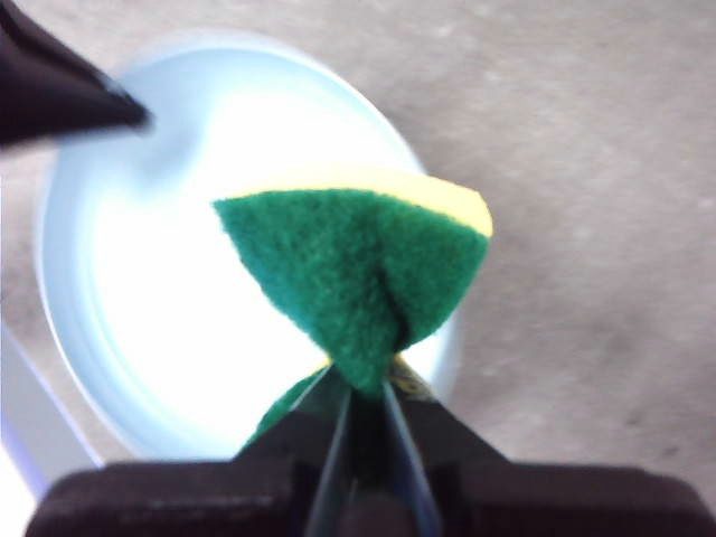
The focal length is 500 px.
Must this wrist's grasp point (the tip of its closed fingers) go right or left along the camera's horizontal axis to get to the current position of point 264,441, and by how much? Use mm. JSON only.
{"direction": "left", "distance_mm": 17}

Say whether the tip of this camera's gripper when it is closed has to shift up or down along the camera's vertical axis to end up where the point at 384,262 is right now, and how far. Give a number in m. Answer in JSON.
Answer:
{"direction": "up", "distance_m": 0.027}

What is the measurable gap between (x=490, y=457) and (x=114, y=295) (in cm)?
22.4

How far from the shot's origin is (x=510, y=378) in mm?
318

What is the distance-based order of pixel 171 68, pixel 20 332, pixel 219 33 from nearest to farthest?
pixel 171 68
pixel 20 332
pixel 219 33

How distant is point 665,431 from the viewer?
0.945ft

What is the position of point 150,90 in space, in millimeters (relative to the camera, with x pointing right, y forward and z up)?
(-103, 241, 84)

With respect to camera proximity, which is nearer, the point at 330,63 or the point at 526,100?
the point at 526,100

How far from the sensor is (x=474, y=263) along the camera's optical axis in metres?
0.12

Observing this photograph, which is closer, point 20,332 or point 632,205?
point 632,205

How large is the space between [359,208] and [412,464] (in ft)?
0.17

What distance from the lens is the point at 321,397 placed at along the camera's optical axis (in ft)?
0.33

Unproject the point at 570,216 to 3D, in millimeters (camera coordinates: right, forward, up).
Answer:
(141, 352, 35)

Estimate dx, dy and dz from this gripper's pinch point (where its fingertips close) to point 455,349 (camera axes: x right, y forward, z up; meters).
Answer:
(0.059, 0.198, -0.028)

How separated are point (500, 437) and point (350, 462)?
223 millimetres

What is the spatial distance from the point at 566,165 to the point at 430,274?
0.30 m

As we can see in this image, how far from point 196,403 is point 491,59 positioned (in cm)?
34.7

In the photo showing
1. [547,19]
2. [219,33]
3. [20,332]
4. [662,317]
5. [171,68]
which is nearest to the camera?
[171,68]

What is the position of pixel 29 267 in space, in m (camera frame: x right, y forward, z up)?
(-0.279, 0.419, -0.001)

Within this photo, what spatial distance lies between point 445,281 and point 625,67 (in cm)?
36.8

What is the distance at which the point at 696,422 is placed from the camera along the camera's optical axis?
28.6 cm

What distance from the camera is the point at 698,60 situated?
0.38m

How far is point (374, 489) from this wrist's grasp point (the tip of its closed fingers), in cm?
3.2

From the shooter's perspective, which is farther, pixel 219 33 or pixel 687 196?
pixel 219 33

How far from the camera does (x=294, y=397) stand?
12.9cm

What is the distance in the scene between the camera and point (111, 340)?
0.25 meters

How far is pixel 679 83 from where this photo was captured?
0.38 meters
